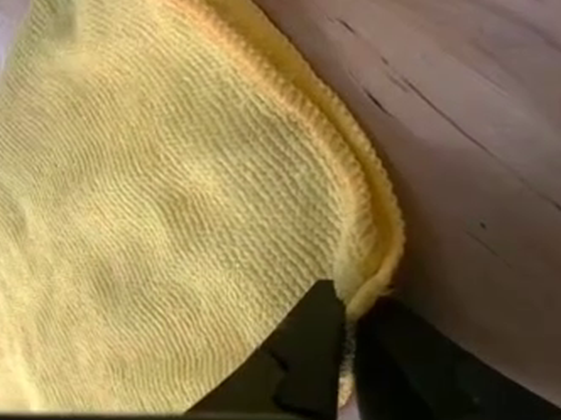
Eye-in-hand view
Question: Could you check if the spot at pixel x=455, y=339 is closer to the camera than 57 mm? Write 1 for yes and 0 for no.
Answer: 0

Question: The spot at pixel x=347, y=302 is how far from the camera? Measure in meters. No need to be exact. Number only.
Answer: 0.10

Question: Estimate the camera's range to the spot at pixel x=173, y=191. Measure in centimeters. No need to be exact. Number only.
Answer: 13

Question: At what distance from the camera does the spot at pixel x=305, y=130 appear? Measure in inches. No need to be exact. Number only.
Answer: 4

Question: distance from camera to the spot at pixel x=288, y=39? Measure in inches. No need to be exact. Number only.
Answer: 5

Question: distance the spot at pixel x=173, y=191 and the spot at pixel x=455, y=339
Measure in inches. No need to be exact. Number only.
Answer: 3

